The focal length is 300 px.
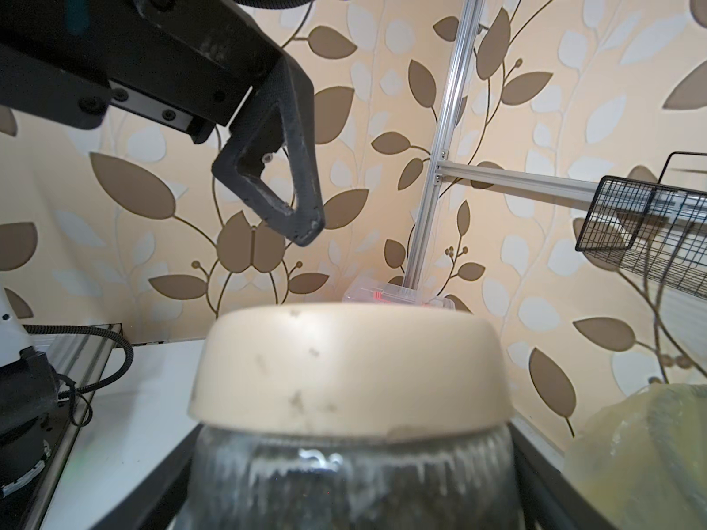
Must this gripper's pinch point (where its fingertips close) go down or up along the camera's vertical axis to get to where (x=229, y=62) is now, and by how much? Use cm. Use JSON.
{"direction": "up", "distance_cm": 13.7}

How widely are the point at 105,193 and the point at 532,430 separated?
3.038 ft

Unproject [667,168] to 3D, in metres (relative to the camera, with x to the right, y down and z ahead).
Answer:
(0.458, -0.132, 0.433)

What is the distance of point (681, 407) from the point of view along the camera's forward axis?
0.22 metres

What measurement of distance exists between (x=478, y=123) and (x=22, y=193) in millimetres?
952

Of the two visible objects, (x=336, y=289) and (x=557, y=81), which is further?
(x=336, y=289)

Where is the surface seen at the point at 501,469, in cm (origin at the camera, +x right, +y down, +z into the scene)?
(3.5, 4.5, 7.2)

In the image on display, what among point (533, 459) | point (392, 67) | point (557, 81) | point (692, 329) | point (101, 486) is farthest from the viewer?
point (392, 67)

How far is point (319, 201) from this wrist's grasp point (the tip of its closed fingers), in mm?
78

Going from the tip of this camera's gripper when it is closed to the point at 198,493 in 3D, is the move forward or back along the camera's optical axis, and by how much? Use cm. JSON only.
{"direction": "back", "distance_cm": 2.6}

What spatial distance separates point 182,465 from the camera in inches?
3.26

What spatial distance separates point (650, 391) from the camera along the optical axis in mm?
221

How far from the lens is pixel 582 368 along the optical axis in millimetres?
531

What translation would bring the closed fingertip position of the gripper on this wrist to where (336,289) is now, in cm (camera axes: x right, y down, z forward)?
(-4.9, 1.5, 76.6)

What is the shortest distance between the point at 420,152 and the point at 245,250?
52.7 cm

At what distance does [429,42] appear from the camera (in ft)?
2.39

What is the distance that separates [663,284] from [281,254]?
2.350 feet

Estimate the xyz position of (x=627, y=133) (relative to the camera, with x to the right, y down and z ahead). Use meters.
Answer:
(0.439, -0.197, 0.475)

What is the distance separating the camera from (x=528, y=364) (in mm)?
621

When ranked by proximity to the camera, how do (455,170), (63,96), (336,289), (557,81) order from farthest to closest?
(336,289)
(455,170)
(557,81)
(63,96)

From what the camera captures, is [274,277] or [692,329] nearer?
[692,329]

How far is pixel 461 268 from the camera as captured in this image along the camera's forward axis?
0.78m

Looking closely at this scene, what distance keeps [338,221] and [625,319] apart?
0.60m

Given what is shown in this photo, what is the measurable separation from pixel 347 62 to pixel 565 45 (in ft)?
1.41

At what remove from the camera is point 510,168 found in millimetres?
658

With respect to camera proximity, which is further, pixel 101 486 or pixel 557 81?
pixel 557 81

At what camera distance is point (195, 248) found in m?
0.67
